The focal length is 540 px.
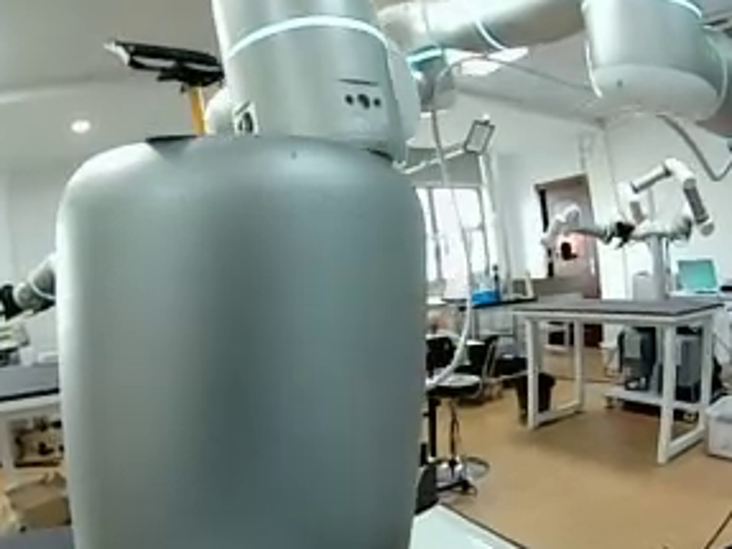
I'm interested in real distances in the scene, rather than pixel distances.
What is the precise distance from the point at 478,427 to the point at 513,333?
1498 millimetres

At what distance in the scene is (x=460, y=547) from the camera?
411 mm

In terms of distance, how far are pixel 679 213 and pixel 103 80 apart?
13.035ft

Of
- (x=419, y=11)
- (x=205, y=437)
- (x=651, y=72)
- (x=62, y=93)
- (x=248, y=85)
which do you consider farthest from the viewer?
(x=62, y=93)

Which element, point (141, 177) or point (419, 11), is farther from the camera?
point (419, 11)

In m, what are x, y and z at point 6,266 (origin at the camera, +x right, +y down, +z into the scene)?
(-3.217, -0.185, 4.124)

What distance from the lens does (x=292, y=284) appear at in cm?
6.5

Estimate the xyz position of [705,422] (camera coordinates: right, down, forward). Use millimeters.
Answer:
(1975, 701, 2542)

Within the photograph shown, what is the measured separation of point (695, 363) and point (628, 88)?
3.23m

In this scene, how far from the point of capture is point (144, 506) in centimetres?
6.0

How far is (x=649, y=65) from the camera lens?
39.3 centimetres

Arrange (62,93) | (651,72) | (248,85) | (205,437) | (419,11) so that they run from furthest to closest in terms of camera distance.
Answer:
(62,93) > (419,11) > (651,72) > (248,85) > (205,437)

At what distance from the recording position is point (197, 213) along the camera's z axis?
6.2cm

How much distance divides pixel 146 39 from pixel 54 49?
57.5 cm

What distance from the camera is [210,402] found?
2.43 inches

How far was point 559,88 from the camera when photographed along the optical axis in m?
4.77

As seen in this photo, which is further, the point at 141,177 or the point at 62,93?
the point at 62,93

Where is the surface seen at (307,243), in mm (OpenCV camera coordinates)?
(-7, -4, 66)

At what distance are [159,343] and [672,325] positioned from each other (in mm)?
2743

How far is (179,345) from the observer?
0.202 ft

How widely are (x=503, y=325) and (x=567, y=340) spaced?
123.6cm

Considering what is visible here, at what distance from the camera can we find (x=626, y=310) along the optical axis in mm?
2656

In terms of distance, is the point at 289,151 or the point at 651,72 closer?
the point at 289,151
